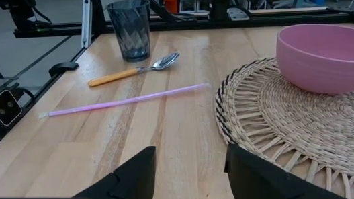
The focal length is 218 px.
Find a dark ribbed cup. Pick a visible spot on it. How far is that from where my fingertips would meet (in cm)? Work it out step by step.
Where the fingertips would meet: pixel (189, 153), depth ~ 10.9 cm
Dark ribbed cup: pixel (128, 21), depth ~ 43.7 cm
Ahead = object depth - fingertip depth = 43.7 - 10.9 = 32.8 cm
Right of the fingertips ~ -9.1 cm
Down from the fingertips ~ -21.0 cm
Straight-line distance = sqrt(ahead**2 + right**2 + down**2) = sqrt(32.8**2 + (-9.1)**2 + (-21.0)**2) = 40.0 cm
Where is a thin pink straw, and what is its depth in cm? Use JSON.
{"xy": [126, 100], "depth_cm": 36.5}
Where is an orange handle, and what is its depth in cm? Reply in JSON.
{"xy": [133, 71], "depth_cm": 43.8}
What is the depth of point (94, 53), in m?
0.549
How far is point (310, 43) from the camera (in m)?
0.379
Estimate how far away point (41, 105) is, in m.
0.376
